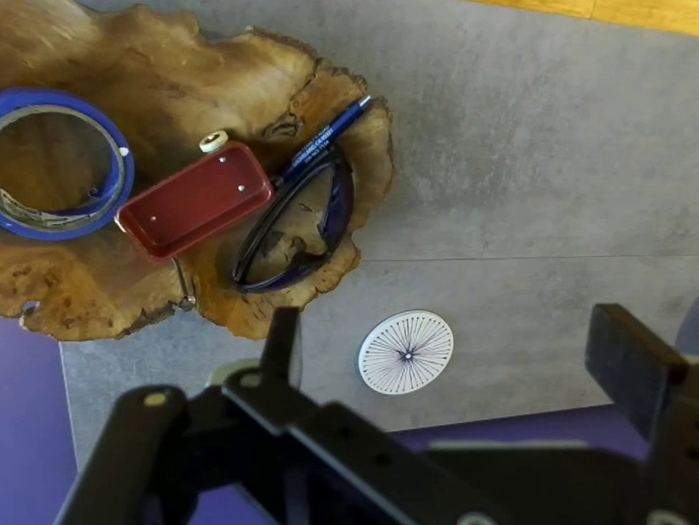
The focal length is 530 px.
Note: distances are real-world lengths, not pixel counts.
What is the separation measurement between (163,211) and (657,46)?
17.43 inches

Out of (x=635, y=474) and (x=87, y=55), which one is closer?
(x=635, y=474)

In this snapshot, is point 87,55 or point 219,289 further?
point 219,289

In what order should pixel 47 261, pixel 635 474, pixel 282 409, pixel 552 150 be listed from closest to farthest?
1. pixel 635 474
2. pixel 282 409
3. pixel 47 261
4. pixel 552 150

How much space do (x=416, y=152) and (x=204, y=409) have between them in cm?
37.5

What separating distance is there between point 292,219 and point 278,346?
0.293 meters

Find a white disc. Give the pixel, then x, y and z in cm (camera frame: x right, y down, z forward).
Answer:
(405,351), at (5.8, 9.2, 54.9)

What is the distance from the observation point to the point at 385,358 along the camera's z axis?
545 mm

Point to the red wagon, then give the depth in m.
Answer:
(194,200), 0.377 m

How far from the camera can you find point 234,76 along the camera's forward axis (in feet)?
1.171

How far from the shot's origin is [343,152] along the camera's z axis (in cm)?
39.7

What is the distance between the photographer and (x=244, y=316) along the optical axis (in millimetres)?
428

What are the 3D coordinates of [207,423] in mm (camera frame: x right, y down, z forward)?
(-29, 33, 110)

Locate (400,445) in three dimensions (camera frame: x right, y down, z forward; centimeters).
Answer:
(0.8, 3.0, 8.8)

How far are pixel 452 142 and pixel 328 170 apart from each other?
0.126 metres

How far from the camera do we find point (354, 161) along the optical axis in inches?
15.77

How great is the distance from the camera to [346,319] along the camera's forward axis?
1.694 feet

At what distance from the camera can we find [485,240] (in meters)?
0.521

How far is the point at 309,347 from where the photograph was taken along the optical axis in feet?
1.704
